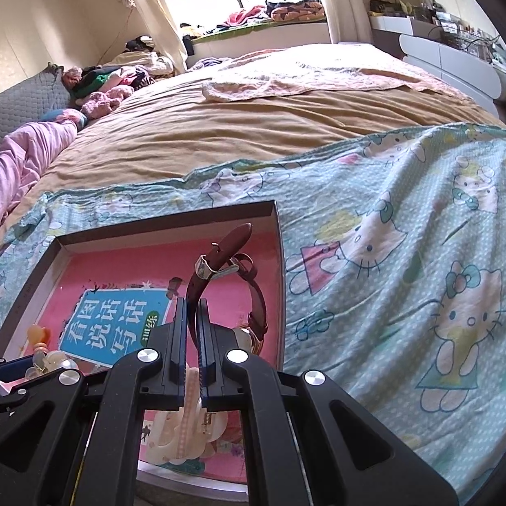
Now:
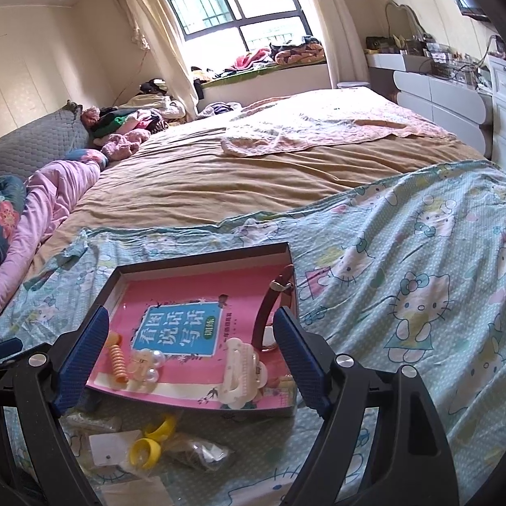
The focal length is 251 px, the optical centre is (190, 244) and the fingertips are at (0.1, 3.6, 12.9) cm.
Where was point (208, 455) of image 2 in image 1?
out of view
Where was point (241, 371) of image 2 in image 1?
[179, 417]
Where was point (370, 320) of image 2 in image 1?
[402, 343]
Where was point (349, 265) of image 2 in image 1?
[370, 242]
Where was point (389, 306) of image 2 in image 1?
[431, 317]
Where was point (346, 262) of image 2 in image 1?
[366, 237]
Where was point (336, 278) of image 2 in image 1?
[351, 262]
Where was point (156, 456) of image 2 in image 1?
out of view
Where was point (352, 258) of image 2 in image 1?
[375, 231]
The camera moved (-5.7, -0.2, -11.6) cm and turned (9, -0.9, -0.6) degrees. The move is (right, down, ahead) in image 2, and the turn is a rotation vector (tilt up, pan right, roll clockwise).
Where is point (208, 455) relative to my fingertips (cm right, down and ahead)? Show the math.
Same point in image 1: out of view, so can't triangulate
Depth ≈ 15.9 cm
Right of the camera ≈ 1.6 cm
Down from the camera ≈ 18.3 cm
From the fingertips = (right, down, depth) - fingertips = (1.6, 18.3, 15.9) - (0.1, 3.6, 12.9) = (1.5, 14.7, 3.0) cm
Between the fingers? no
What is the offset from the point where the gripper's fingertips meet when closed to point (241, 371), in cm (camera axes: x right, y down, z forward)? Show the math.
Same point in image 1: (179, 417)
Lens distortion: too large to triangulate
Depth ≈ 22.3 cm
Right of the camera ≈ 5.1 cm
Down from the camera ≈ 12.6 cm
From the fingertips = (right, down, depth) - fingertips = (5.1, 12.6, 22.3) - (0.1, 3.6, 12.9) = (5.0, 9.0, 9.4) cm
Between the fingers? no
